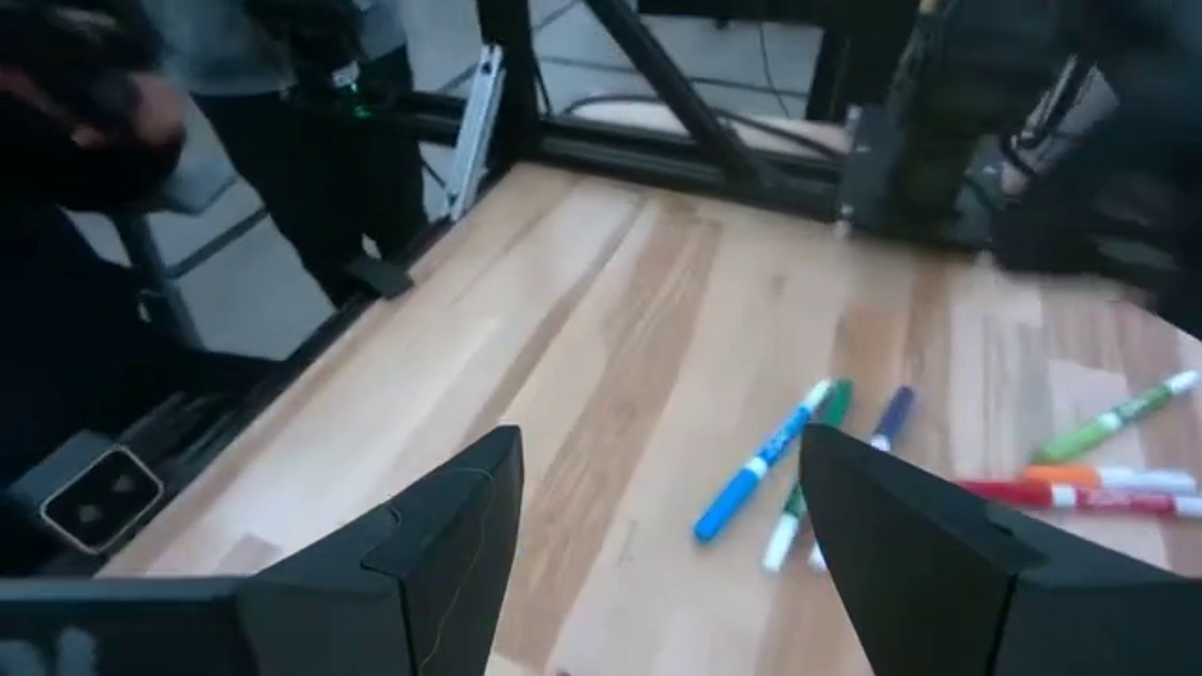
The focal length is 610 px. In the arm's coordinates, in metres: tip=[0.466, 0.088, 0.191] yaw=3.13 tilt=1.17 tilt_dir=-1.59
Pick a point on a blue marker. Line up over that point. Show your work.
Blue marker: pixel (724, 507)
Going straight down, the gripper lands: below the picture
Gap right in the picture ≈ 0.056 m
Gap up in the picture ≈ 0.103 m
Picture right, in the arm's axes = (cos(yaw), sin(yaw)) = (cos(3.13), sin(3.13)) = (-1.000, 0.012)
Picture up, in the arm's axes = (-sin(yaw), cos(yaw)) = (-0.012, -1.000)
Move = gap right × picture right + gap up × picture up = 0.056 × (-1.000, 0.012) + 0.103 × (-0.012, -1.000) = (-0.057, -0.102) m
Target = tip + move = (0.466, 0.088) + (-0.057, -0.102) = (0.409, -0.014) m
Distance to move = √((-0.057)² + (-0.102)²) = 0.117 m
Lined up to begin with (within 0.02 m)? 0.117 ≥ 0.02, so no
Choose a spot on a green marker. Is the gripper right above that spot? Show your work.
Green marker: pixel (836, 404)
Going straight down, the gripper lands: below the picture
Gap right in the picture ≈ 0.134 m
Gap up in the picture ≈ 0.174 m
Picture right, in the arm's axes = (cos(yaw), sin(yaw)) = (cos(3.13), sin(3.13)) = (-1.000, 0.012)
Picture up, in the arm's axes = (-sin(yaw), cos(yaw)) = (-0.012, -1.000)
Move = gap right × picture right + gap up × picture up = 0.134 × (-1.000, 0.012) + 0.174 × (-0.012, -1.000) = (-0.136, -0.172) m
Target = tip + move = (0.466, 0.088) + (-0.136, -0.172) = (0.330, -0.084) m
Distance to move = √((-0.136)² + (-0.172)²) = 0.219 m
Lined up (within 0.02 m)? 0.219 ≥ 0.02, so no
